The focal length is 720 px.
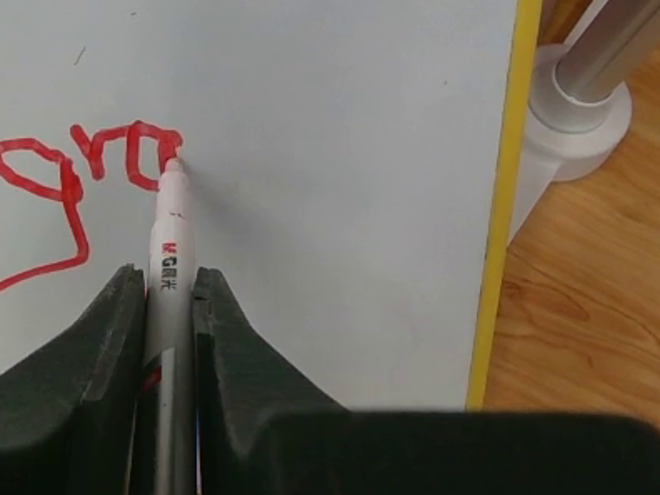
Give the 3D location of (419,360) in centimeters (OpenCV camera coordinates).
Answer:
(2.8, 3.8, 25.3)

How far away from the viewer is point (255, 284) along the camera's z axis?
0.219m

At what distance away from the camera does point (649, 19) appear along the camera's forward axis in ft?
0.842

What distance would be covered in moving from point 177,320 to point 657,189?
296mm

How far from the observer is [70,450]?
6.3 cm

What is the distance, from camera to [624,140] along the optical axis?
1.198 ft

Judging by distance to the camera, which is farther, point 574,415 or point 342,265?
point 342,265

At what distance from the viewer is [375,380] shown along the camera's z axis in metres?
0.255

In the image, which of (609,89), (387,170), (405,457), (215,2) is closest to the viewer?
(405,457)

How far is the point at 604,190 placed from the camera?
1.170ft

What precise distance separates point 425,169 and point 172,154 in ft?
0.233

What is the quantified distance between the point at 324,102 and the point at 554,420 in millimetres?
159

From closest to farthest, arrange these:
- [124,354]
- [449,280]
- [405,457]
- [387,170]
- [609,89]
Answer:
1. [405,457]
2. [124,354]
3. [387,170]
4. [449,280]
5. [609,89]

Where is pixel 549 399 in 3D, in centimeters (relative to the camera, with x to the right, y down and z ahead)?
(9.0, 6.3, 32.7)

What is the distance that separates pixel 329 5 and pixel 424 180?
0.059 meters

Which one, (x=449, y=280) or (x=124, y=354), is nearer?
(x=124, y=354)

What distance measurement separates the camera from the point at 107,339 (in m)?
0.100

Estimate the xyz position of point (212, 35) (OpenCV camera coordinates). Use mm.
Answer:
(-29, -52, 170)

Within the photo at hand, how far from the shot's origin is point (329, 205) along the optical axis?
0.208 meters

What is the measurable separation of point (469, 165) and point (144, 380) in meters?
0.124

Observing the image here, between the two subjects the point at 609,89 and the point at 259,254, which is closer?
the point at 259,254

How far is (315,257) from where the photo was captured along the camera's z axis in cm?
21.8

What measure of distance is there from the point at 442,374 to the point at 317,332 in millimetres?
50
